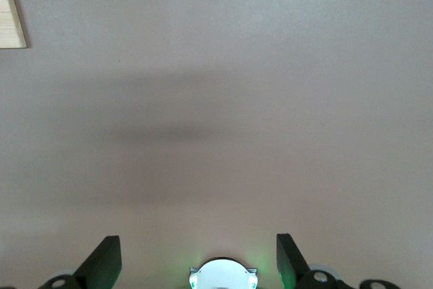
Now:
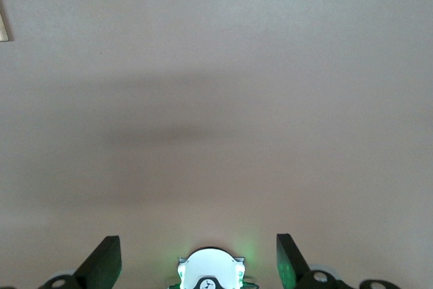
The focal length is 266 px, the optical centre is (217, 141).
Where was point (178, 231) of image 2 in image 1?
[190, 240]
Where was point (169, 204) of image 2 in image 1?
[182, 213]
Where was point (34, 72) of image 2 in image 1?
[50, 79]
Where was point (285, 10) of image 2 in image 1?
[308, 20]
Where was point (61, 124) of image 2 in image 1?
[76, 132]
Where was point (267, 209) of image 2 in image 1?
[283, 220]
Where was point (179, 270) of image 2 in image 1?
[191, 281]
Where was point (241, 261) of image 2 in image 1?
[253, 272]
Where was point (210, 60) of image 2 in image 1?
[229, 69]
